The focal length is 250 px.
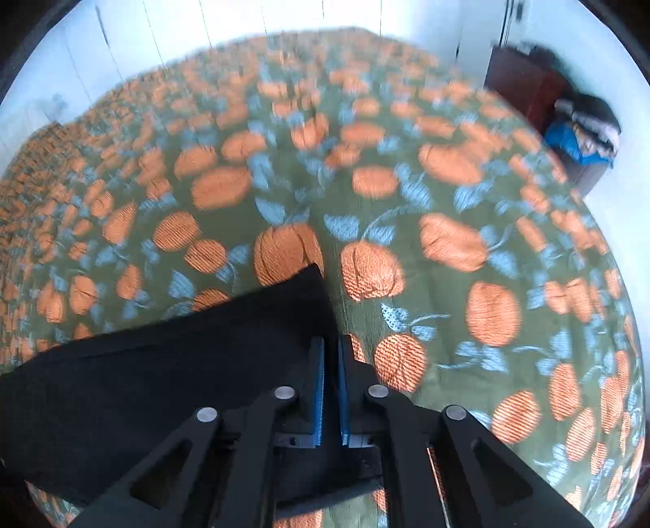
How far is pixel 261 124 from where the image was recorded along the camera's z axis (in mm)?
221

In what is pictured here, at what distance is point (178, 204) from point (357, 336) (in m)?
0.178

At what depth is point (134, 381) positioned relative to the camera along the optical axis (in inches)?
4.61

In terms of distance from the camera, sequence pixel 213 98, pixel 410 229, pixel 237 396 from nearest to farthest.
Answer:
1. pixel 237 396
2. pixel 410 229
3. pixel 213 98

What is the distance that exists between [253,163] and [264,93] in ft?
0.557

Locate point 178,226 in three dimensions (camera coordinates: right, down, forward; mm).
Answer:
(-118, -41, 168)

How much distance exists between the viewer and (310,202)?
16.5 cm

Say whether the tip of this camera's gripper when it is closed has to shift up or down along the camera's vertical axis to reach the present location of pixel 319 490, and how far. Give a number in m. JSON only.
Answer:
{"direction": "down", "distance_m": 0.070}

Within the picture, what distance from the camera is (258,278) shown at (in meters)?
0.145

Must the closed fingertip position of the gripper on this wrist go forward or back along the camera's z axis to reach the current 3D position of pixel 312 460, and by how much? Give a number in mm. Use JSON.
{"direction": "back", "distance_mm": 29}

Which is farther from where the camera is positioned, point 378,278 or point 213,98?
point 213,98

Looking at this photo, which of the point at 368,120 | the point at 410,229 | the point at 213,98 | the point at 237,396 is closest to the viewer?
the point at 237,396

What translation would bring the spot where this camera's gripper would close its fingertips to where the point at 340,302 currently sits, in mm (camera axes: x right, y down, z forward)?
(5, -23, 6)

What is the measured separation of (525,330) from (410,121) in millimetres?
215

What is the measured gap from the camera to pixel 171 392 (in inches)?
4.57

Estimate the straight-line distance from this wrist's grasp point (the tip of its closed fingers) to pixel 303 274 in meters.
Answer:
0.044

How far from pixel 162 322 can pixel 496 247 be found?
23.0 centimetres

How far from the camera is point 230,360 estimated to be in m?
0.124

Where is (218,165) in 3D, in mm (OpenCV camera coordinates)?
(-101, -103, 195)

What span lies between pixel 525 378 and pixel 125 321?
274 millimetres

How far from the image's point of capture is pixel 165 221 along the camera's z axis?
172 millimetres

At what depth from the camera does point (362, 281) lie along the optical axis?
0.140 meters

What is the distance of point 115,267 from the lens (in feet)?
0.516

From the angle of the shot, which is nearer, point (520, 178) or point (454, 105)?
point (520, 178)

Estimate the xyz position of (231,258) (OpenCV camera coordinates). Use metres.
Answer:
(-0.063, -0.013, 0.152)

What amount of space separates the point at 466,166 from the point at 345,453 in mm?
227
